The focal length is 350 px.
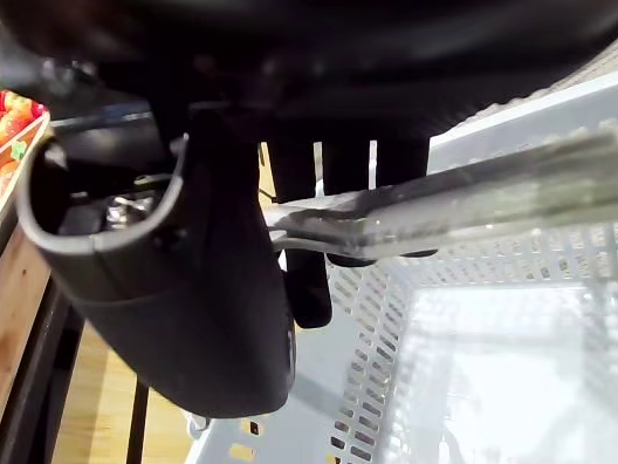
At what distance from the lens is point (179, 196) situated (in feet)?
0.17

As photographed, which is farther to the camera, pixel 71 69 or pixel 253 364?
pixel 253 364

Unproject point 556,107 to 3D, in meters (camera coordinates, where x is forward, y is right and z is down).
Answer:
(0.226, 0.157, -0.079)

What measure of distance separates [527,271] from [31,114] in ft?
2.40

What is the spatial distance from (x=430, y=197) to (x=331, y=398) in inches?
10.49

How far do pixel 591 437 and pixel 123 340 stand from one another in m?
0.34

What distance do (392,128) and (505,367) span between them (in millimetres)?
317

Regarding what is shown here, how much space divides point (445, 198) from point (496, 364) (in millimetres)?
306

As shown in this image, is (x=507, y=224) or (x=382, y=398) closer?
(x=507, y=224)

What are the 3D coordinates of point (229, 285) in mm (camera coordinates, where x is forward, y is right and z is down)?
(64, -14, 10)

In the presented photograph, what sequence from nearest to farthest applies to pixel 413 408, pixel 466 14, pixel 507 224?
pixel 466 14 < pixel 507 224 < pixel 413 408

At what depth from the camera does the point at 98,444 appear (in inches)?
13.89

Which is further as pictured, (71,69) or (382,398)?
(382,398)

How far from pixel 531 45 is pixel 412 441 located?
1.154 feet

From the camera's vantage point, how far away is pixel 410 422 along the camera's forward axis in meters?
0.33

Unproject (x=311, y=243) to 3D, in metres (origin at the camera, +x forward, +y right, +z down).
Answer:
(0.091, 0.001, 0.003)

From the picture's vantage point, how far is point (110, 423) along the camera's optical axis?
1.222 ft

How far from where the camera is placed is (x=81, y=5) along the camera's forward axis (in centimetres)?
4.1

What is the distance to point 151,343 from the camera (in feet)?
0.21

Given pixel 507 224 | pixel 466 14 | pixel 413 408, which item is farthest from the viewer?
pixel 413 408

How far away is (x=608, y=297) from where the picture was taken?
0.28 m

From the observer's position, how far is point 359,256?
0.278ft

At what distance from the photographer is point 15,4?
0.137ft
